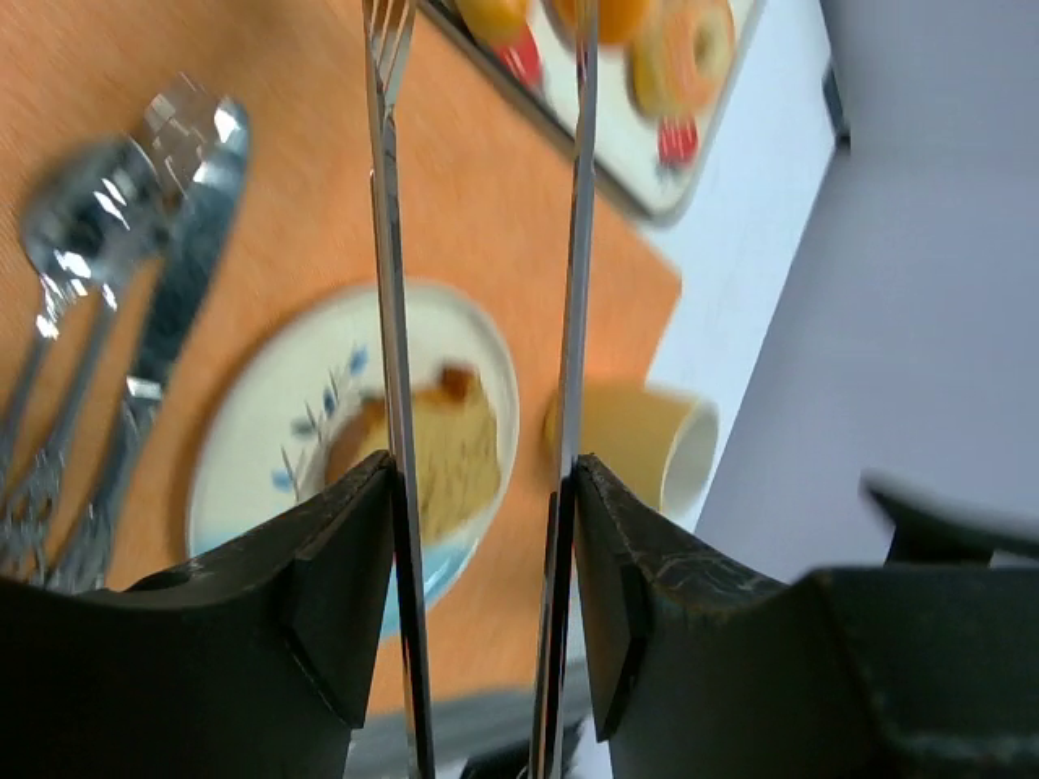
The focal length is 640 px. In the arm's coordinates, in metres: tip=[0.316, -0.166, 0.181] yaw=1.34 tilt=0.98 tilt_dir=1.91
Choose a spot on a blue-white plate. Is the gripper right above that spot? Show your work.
Blue-white plate: at (301, 388)
Where the gripper would land: (167, 332)
Offset right in the picture ≈ 0.049 m
Offset up in the picture ≈ -0.039 m
Picture right, in the arm's axes = (cos(yaw), sin(yaw)) = (cos(1.34), sin(1.34)) = (0.229, 0.973)
Picture up, in the arm's axes = (-sin(yaw), cos(yaw)) = (-0.973, 0.229)
Move = offset right × picture right + offset up × picture up = 0.049 × (0.229, 0.973) + (-0.039) × (-0.973, 0.229) = (0.049, 0.039) m
Goal = tip + move = (0.316, -0.166) + (0.049, 0.039) = (0.365, -0.127) m
Distance to move = √(0.049² + 0.039²) = 0.063 m
Lined up (within 0.02 m)? 0.063 ≥ 0.02, so no
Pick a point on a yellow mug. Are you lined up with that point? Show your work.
Yellow mug: at (655, 437)
Where the gripper would land: (167, 332)
Offset right in the picture ≈ 0.233 m
Offset up in the picture ≈ -0.110 m
Picture right, in the arm's axes = (cos(yaw), sin(yaw)) = (cos(1.34), sin(1.34)) = (0.229, 0.973)
Picture up, in the arm's axes = (-sin(yaw), cos(yaw)) = (-0.973, 0.229)
Move = offset right × picture right + offset up × picture up = 0.233 × (0.229, 0.973) + (-0.110) × (-0.973, 0.229) = (0.160, 0.202) m
Goal = tip + move = (0.316, -0.166) + (0.160, 0.202) = (0.476, 0.036) m
Distance to move = √(0.160² + 0.202²) = 0.258 m
Lined up (within 0.02 m)? 0.258 ≥ 0.02, so no
